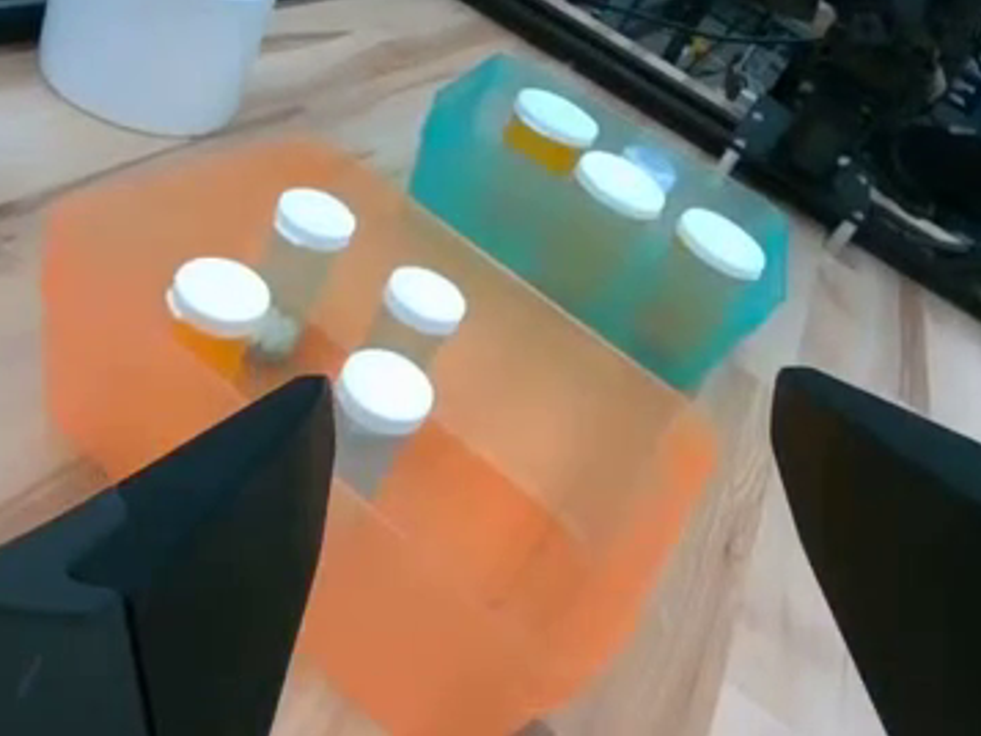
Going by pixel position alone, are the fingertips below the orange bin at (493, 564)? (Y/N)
N.
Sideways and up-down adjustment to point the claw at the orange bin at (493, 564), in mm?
left: 2, then down: 143
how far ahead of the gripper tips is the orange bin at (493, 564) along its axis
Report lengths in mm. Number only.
147
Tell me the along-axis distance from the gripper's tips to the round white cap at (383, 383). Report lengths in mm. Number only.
120
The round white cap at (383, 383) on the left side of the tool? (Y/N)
Y.
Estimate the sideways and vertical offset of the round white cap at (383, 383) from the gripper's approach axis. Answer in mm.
left: 33, then down: 60
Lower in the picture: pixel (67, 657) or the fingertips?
Pixel (67, 657).
